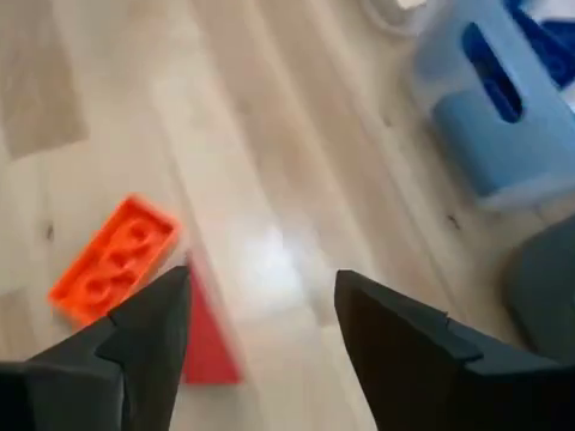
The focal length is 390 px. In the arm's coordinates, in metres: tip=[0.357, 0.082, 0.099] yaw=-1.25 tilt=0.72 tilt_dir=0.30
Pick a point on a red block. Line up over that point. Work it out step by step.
Red block: pixel (206, 347)
Spot straight below the gripper: (246, 321)
Offset right in the image ≈ -0.020 m
Offset up in the image ≈ -0.015 m
Image right, in the arm's axes = (cos(yaw), sin(yaw)) = (cos(-1.25), sin(-1.25)) = (0.315, -0.949)
Image up, in the arm's axes = (-sin(yaw), cos(yaw)) = (0.949, 0.315)
Move = offset right * image right + offset up * image up = -0.020 * (0.315, -0.949) + (-0.015) * (0.949, 0.315) = (-0.021, 0.014) m
Target = tip + move = (0.357, 0.082) + (-0.021, 0.014) = (0.336, 0.096) m
Length of the move = sqrt((-0.021)^2 + 0.014^2) = 0.025 m
Lined up to begin with (within 0.02 m)? 0.025 >= 0.02, so no
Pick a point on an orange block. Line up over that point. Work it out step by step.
Orange block: pixel (112, 260)
Spot straight below the gripper: (246, 321)
Offset right in the image ≈ -0.067 m
Offset up in the image ≈ 0.026 m
Image right, in the arm's axes = (cos(yaw), sin(yaw)) = (cos(-1.25), sin(-1.25)) = (0.315, -0.949)
Image up, in the arm's axes = (-sin(yaw), cos(yaw)) = (0.949, 0.315)
Move = offset right * image right + offset up * image up = -0.067 * (0.315, -0.949) + 0.026 * (0.949, 0.315) = (0.004, 0.072) m
Target = tip + move = (0.357, 0.082) + (0.004, 0.072) = (0.361, 0.154) m
Length of the move = sqrt(0.004^2 + 0.072^2) = 0.072 m
Lined up to begin with (within 0.02 m)? 0.072 >= 0.02, so no
